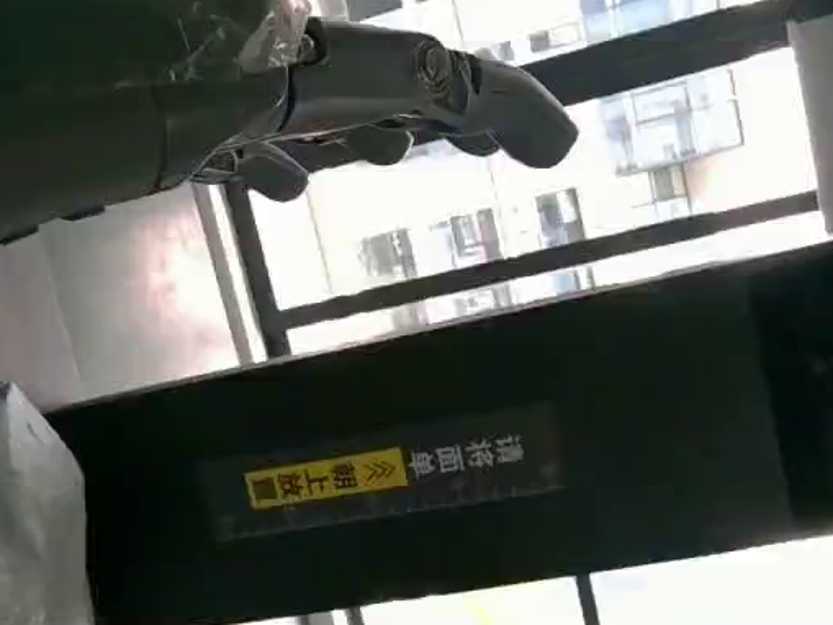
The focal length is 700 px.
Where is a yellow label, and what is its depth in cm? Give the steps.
Position in the image: (370, 472)
Edges: (247, 492), (405, 466)
Span in the image = sqrt((405 - 247)**2 + (492 - 466)**2) = 160 px
Physical span ~ 9.2 cm
Distance from the camera = focal length * physical span / span in the image = 700 * 9.2 / 160 = 40.2 cm
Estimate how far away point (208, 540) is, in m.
0.40
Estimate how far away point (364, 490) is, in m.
0.38
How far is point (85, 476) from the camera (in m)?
0.41
